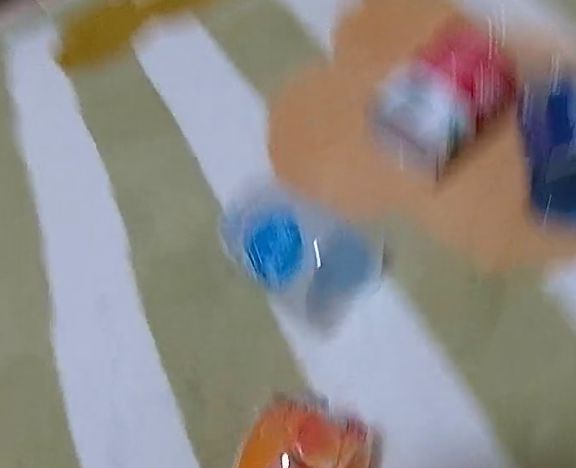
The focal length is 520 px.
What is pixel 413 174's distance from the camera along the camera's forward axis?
33.2cm

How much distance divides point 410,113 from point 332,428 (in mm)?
188

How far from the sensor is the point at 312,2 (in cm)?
44.1

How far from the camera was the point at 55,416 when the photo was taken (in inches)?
11.23

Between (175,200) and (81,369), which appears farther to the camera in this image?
(175,200)

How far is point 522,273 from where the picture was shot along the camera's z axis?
0.872 feet

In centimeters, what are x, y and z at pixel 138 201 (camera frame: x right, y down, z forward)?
(-11.3, -2.8, 38.5)

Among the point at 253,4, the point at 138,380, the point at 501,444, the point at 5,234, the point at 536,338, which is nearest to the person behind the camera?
the point at 501,444

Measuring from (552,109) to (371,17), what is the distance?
0.21 m

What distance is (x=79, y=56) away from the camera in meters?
0.52

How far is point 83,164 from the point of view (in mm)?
430

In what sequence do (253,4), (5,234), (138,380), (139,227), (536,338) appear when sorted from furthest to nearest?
1. (253,4)
2. (5,234)
3. (139,227)
4. (138,380)
5. (536,338)

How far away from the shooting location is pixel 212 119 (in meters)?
0.41

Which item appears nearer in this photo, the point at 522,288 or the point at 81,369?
the point at 522,288

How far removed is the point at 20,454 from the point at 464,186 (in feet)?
1.08

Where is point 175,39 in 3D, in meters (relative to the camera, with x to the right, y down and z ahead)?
(-0.106, -0.196, 0.474)

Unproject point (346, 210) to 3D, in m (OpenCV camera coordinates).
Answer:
(0.037, -0.015, 0.327)

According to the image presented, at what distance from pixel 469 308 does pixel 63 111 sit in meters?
0.42

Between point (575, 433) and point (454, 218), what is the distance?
5.67 inches

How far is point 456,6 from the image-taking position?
1.345ft

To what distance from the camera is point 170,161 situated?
39.9cm

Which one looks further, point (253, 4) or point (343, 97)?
point (253, 4)

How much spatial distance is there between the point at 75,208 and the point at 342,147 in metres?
0.22
